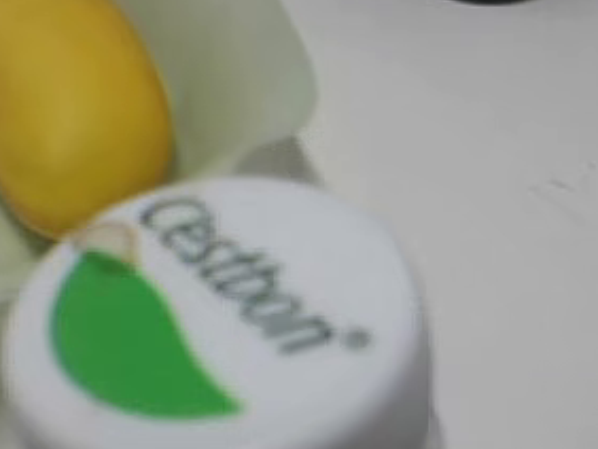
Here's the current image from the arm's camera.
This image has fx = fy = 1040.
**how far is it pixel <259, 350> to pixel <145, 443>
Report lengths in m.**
0.010

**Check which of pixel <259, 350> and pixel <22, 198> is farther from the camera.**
pixel <22, 198>

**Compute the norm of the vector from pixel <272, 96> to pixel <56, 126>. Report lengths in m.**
0.059

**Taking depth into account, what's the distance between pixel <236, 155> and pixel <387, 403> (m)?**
0.209

